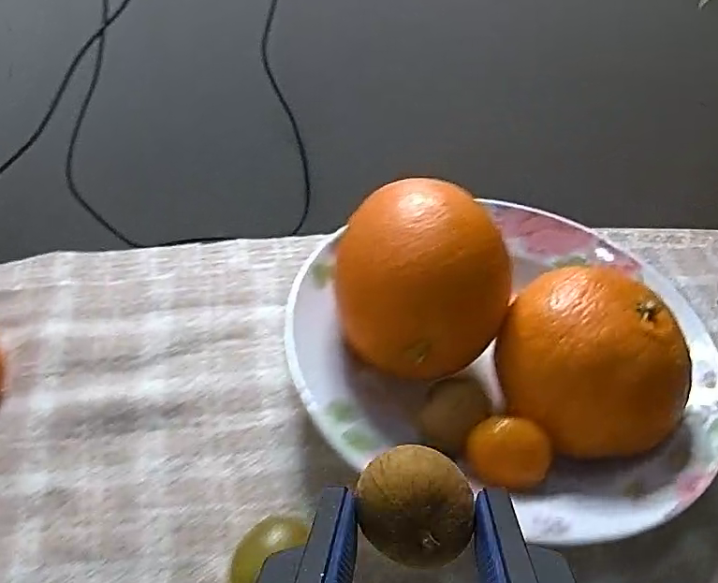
> What is the depth value of the brown fruit at (417, 504)?
Roughly 109 mm.
> how far between the plate at (624, 525) and the brown fruit at (417, 504)
Straight line: 84 mm.
> How far is the plate at (624, 525) from me, looking through this camera?
Approximately 150 mm.
> Depth estimate for pixel (341, 405), please.
Its depth is about 185 mm.
> Could you estimate how far pixel (372, 250) is from the camera?
I'd say 188 mm.
> Tell me the distance from the viewpoint to pixel (81, 526).
169 mm or so.
